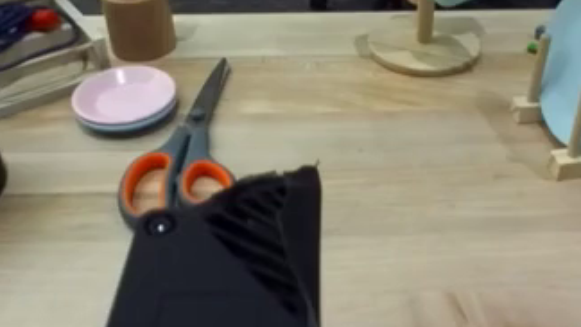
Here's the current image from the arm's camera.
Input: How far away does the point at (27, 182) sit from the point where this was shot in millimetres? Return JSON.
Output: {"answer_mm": 461}
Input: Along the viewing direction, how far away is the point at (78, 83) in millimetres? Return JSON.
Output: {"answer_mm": 548}
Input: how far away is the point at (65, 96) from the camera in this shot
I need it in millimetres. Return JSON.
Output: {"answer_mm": 545}
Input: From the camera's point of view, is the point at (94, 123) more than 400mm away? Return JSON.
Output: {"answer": true}
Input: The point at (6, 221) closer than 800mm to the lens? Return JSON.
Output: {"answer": true}
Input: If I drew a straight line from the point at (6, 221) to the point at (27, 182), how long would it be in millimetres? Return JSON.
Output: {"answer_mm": 39}
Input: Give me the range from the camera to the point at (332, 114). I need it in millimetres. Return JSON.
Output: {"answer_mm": 513}
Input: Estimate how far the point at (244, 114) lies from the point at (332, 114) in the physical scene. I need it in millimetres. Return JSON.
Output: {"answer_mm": 69}
